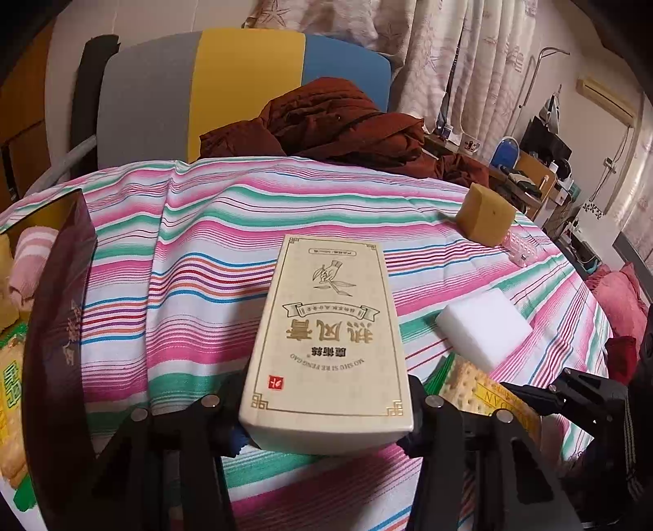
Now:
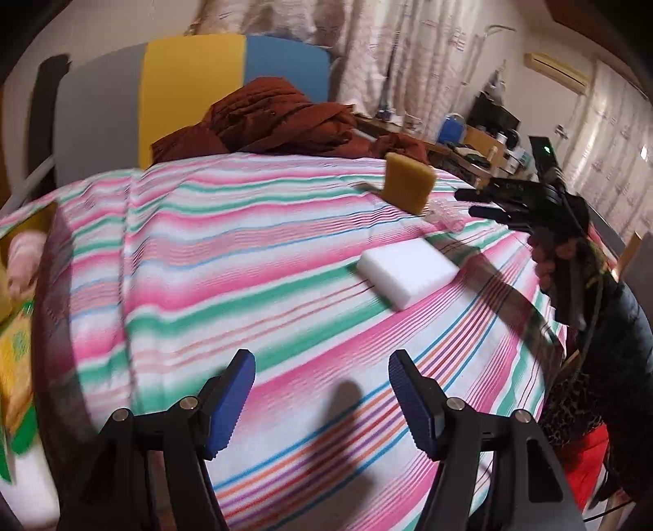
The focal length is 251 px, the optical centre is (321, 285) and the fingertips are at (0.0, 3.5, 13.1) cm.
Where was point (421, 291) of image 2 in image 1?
[503, 358]
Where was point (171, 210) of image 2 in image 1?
[217, 218]
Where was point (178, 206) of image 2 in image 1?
[225, 214]
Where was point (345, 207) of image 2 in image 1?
[416, 237]
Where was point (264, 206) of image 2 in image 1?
[328, 226]
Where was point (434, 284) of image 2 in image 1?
[513, 348]
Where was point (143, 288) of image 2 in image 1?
[174, 320]
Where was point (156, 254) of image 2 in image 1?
[195, 273]
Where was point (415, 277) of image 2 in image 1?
[494, 340]
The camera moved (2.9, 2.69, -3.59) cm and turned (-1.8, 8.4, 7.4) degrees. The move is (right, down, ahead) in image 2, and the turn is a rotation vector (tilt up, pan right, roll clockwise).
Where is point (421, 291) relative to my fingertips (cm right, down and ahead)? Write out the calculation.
Match in image 1: (503, 358)
Lens distortion: too large to triangulate
Depth ≈ 19.4 cm
Right of the camera ≈ 8.2 cm
Down from the camera ≈ 0.5 cm
From the fingertips = (right, down, depth) - fingertips = (8.2, 0.5, 19.4) - (0.0, 3.5, 13.1) = (8.2, -3.0, 6.3) cm
Would closing now pinch that exact spot? no
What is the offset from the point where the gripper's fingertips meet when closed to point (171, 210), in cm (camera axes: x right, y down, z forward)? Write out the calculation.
Match in image 1: (217, 218)
Lens distortion: too large to triangulate
Depth ≈ 20.2 cm
Right of the camera ≈ -14.4 cm
Down from the camera ≈ -7.1 cm
From the fingertips = (right, down, depth) - fingertips = (-14.4, -7.1, 20.2) - (0.0, 3.5, 13.1) = (-14.4, -10.6, 7.1) cm
Would closing now pinch that exact spot? no
